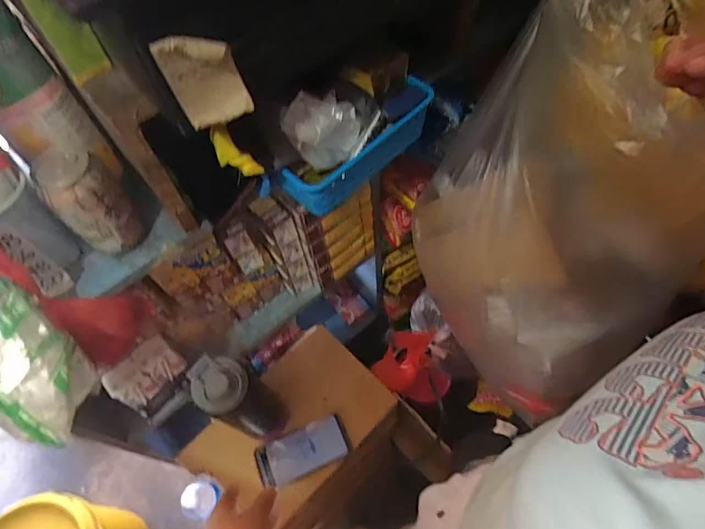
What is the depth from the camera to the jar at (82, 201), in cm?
46.1
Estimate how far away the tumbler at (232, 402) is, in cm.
65.7
